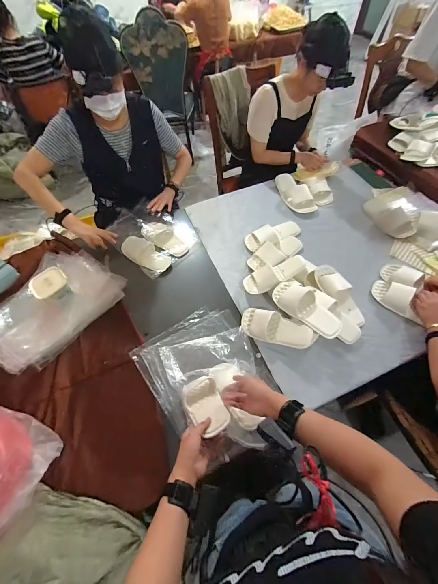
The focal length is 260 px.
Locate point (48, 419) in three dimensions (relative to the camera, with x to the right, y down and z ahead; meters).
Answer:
(-0.472, 0.353, 0.713)

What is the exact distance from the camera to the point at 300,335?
754mm

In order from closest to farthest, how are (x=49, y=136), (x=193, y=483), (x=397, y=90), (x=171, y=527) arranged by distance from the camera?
(x=171, y=527), (x=193, y=483), (x=49, y=136), (x=397, y=90)

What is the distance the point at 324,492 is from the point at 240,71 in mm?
1597

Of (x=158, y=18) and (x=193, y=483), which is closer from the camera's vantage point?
(x=193, y=483)

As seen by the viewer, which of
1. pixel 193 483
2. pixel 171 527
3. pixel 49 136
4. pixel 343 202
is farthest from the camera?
pixel 343 202

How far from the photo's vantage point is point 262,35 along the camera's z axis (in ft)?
6.750

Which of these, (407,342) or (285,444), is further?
(407,342)

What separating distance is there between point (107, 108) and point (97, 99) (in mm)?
35

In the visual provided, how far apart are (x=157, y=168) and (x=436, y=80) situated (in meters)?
1.348

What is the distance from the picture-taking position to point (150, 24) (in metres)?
1.438

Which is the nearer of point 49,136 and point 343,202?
point 49,136

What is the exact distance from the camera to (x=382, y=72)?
143.0 cm

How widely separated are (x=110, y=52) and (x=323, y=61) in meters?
0.696

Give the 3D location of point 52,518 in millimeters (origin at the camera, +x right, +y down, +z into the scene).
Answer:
(-384, 525, 594)

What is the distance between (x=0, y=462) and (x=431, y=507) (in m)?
0.766

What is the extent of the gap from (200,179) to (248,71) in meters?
0.971

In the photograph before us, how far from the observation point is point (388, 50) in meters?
1.338

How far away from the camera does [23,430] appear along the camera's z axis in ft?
2.173

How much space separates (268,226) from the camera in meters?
1.005

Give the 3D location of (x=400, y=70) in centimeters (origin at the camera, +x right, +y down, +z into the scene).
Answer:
(91.8, -111.9, 130.0)

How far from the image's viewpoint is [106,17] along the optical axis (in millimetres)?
1930

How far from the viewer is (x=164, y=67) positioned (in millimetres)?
1591
